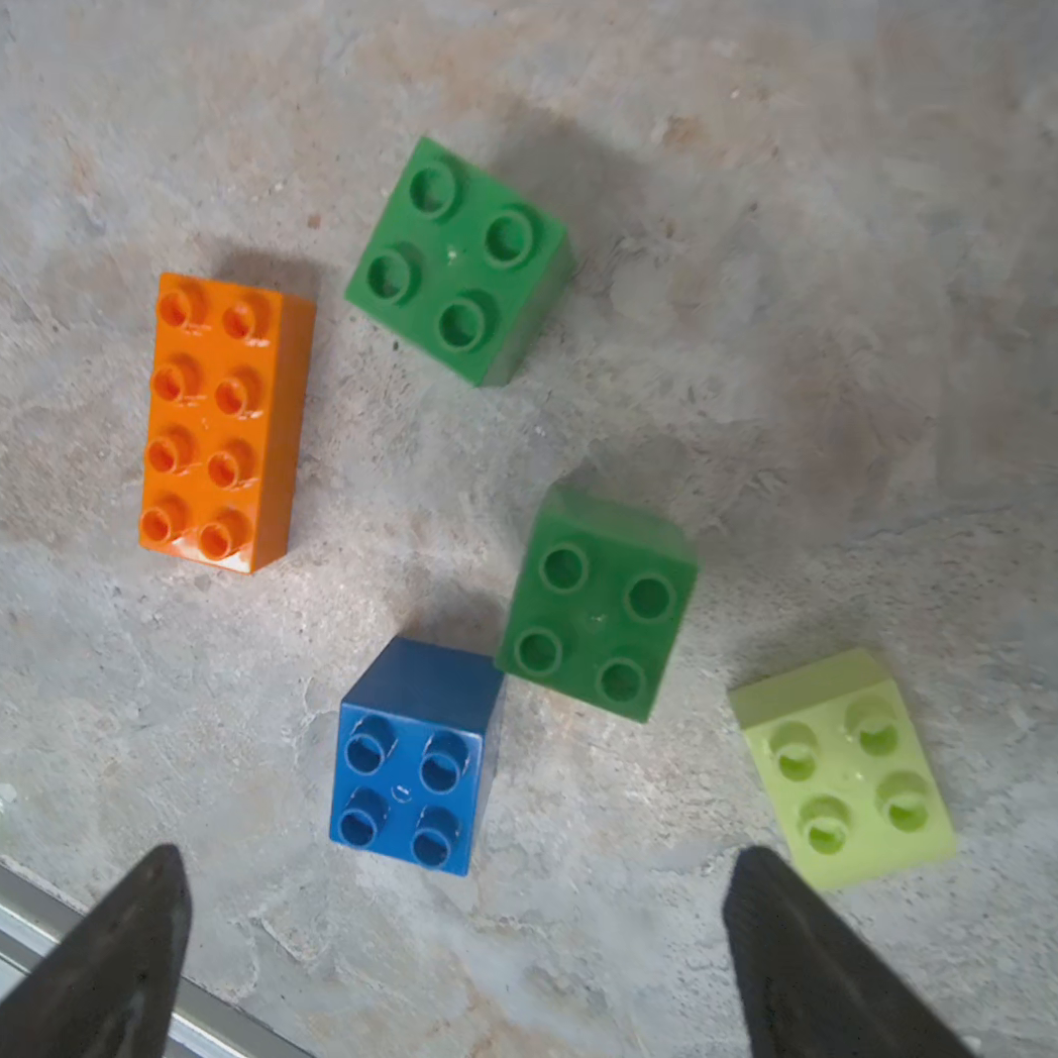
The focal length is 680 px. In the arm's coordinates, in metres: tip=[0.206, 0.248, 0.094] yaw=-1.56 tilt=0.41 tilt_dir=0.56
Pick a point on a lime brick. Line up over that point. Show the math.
Lime brick: at (827, 723)
Where the gripper would land: (536, 656)
Gap right in the picture ≈ 0.063 m
Gap up in the picture ≈ -0.002 m
Picture right, in the arm's axes = (cos(yaw), sin(yaw)) = (cos(-1.56), sin(-1.56)) = (0.011, -1.000)
Picture up, in the arm's axes = (-sin(yaw), cos(yaw)) = (1.000, 0.011)
Move = gap right * picture right + gap up * picture up = 0.063 * (0.011, -1.000) + (-0.002) * (1.000, 0.011) = (-0.001, -0.063) m
Goal = tip + move = (0.206, 0.248) + (-0.001, -0.063) = (0.205, 0.185) m
Length of the move = sqrt((-0.001)^2 + (-0.063)^2) = 0.063 m
Lined up before moving (within 0.02 m)? 0.063 >= 0.02, so no
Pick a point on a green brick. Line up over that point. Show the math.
Green brick: at (463, 273)
Where the gripper would land: (536, 656)
Gap right in the picture ≈ -0.011 m
Gap up in the picture ≈ 0.082 m
Picture right, in the arm's axes = (cos(yaw), sin(yaw)) = (cos(-1.56), sin(-1.56)) = (0.011, -1.000)
Picture up, in the arm's axes = (-sin(yaw), cos(yaw)) = (1.000, 0.011)
Move = gap right * picture right + gap up * picture up = -0.011 * (0.011, -1.000) + 0.082 * (1.000, 0.011) = (0.082, 0.012) m
Goal = tip + move = (0.206, 0.248) + (0.082, 0.012) = (0.288, 0.260) m
Length of the move = sqrt(0.082^2 + 0.012^2) = 0.083 m
Lined up before moving (within 0.02 m)? 0.083 >= 0.02, so no
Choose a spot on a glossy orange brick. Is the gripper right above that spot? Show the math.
Glossy orange brick: at (235, 336)
Where the gripper would land: (536, 656)
Gap right in the picture ≈ -0.067 m
Gap up in the picture ≈ 0.073 m
Picture right, in the arm's axes = (cos(yaw), sin(yaw)) = (cos(-1.56), sin(-1.56)) = (0.011, -1.000)
Picture up, in the arm's axes = (-sin(yaw), cos(yaw)) = (1.000, 0.011)
Move = gap right * picture right + gap up * picture up = -0.067 * (0.011, -1.000) + 0.073 * (1.000, 0.011) = (0.072, 0.068) m
Goal = tip + move = (0.206, 0.248) + (0.072, 0.068) = (0.278, 0.316) m
Length of the move = sqrt(0.072^2 + 0.068^2) = 0.099 m
Lined up (within 0.02 m)? 0.099 >= 0.02, so no
